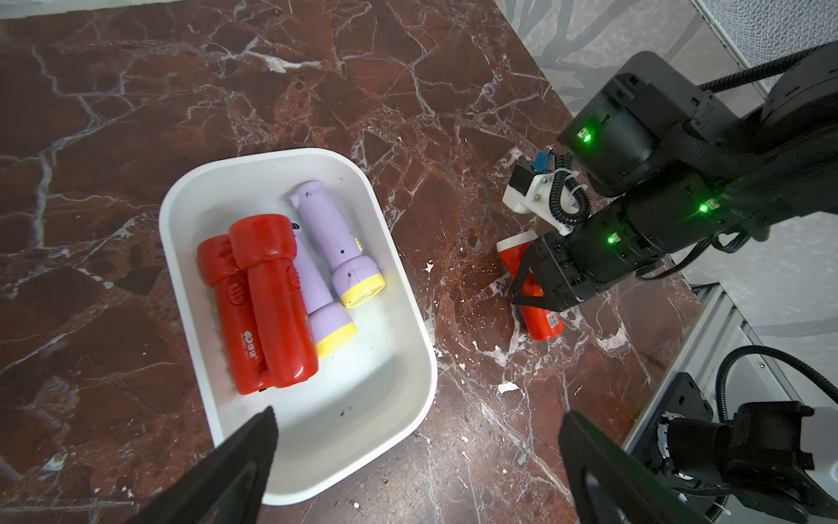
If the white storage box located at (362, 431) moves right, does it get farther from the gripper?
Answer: no
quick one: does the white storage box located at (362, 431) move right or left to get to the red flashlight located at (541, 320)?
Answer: right
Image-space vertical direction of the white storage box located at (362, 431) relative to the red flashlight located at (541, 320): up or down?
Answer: down
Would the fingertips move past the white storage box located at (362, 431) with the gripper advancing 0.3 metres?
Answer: yes
